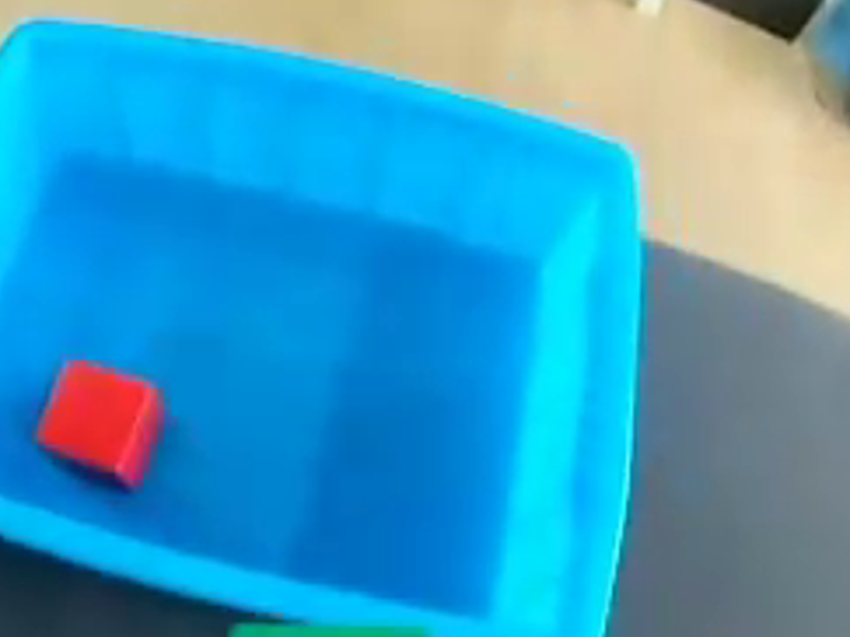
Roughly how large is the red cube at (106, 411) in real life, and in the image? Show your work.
True span ≈ 2.9 cm
Edge pixels: (84, 463), (121, 376)
Apparent span = √((121 − 84)² + (463 − 376)²) = 95 px
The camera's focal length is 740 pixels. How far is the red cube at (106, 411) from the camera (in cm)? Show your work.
Depth = focal length × true span / apparent span = 740 × 2.9 / 95 = 22.6 cm
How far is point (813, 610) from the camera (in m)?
0.253
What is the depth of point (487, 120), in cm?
22.9
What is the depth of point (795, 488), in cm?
27.1
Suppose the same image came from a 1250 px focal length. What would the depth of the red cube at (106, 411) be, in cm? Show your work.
Depth = focal length × true span / apparent span = 1250 × 2.9 / 95 = 38.2 cm
